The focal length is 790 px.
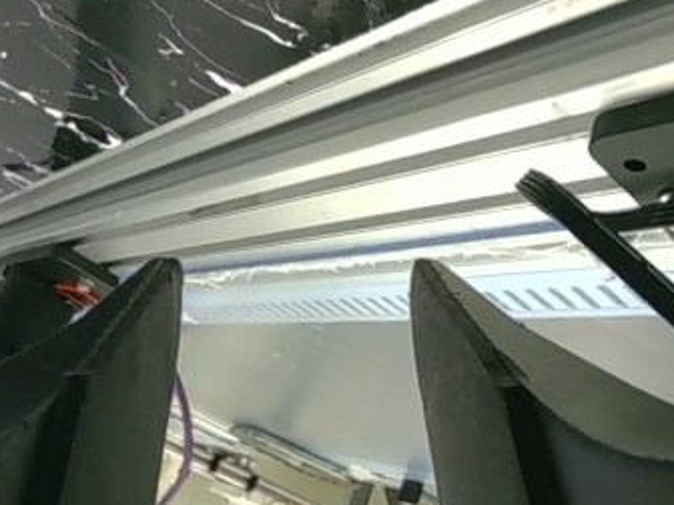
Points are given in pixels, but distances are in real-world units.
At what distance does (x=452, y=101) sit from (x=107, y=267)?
375 mm

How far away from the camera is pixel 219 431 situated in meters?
1.121

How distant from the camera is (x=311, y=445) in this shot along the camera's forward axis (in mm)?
919

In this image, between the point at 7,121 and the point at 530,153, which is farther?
the point at 7,121

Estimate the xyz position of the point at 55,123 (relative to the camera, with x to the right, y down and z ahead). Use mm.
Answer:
(-132, -61, 359)

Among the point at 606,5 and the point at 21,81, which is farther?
the point at 21,81

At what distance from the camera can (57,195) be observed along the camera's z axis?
454mm

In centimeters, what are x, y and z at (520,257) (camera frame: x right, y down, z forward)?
(7.1, 0.1, 31.0)

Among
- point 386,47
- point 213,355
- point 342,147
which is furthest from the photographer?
point 213,355

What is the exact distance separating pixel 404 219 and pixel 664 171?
11.9 centimetres

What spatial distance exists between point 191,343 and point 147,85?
0.403 m

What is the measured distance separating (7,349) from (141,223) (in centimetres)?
20.5

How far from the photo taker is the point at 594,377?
93mm

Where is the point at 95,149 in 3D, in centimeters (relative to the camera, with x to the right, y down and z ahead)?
(-11.6, -5.0, 37.0)

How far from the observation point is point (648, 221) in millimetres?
242

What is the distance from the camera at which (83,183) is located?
420mm

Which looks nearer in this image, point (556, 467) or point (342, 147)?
point (556, 467)

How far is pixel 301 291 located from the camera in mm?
440

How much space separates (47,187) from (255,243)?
0.139 metres

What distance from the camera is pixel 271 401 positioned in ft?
2.540

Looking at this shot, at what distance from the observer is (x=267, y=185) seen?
337mm

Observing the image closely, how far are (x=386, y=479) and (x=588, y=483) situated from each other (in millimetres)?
914

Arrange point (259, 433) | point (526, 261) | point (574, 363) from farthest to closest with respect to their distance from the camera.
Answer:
point (259, 433)
point (526, 261)
point (574, 363)
